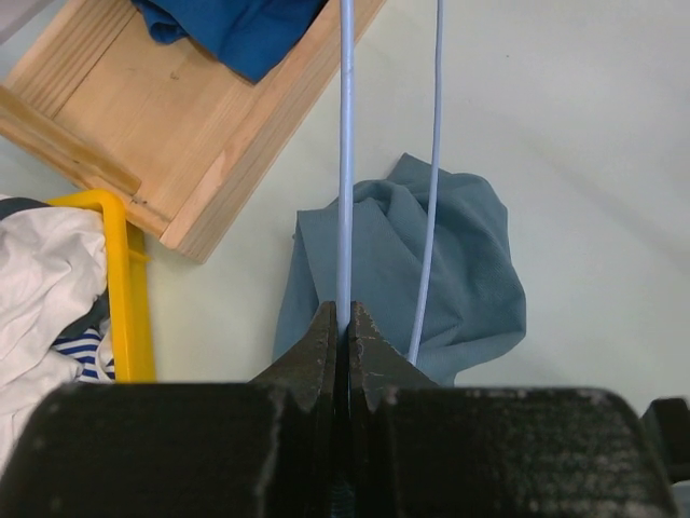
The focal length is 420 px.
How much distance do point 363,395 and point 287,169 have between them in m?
0.34

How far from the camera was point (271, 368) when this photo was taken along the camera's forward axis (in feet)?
0.29

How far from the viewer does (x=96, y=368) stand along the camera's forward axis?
29.0cm

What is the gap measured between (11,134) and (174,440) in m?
0.45

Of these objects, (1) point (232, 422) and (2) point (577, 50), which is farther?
(2) point (577, 50)

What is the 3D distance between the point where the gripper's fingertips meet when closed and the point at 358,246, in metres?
0.14

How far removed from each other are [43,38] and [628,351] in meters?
0.57

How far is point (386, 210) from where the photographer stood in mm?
299

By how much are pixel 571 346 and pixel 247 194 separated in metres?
0.30

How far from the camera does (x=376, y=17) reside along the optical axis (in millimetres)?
408

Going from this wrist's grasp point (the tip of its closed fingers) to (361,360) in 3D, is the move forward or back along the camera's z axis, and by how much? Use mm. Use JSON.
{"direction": "back", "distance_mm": 59}

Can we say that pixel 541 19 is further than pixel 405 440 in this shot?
Yes

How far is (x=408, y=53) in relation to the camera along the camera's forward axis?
0.40 metres

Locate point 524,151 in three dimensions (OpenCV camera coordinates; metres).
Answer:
(0.152, -0.096, 0.363)

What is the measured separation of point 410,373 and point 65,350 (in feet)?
1.14

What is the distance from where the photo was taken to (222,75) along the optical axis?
405 mm

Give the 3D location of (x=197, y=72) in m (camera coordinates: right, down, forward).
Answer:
(-0.148, -0.185, 0.409)

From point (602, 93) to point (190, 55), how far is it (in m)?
0.39

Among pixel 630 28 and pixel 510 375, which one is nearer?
pixel 510 375

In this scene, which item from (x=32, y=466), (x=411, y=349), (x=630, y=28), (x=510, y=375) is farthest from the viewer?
(x=630, y=28)

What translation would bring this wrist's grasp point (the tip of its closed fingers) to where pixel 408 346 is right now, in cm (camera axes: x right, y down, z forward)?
(4.2, 3.9, 13.3)

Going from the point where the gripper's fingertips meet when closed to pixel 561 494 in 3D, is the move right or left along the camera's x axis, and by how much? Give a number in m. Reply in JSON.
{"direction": "right", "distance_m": 0.017}

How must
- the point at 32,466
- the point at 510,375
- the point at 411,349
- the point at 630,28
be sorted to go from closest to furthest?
the point at 32,466
the point at 411,349
the point at 510,375
the point at 630,28

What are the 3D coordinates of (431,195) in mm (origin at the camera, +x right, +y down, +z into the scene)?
(62, -50, 315)

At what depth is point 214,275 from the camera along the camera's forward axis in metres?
0.37

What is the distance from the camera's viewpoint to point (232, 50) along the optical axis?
392 millimetres

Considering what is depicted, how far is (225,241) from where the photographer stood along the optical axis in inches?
14.72
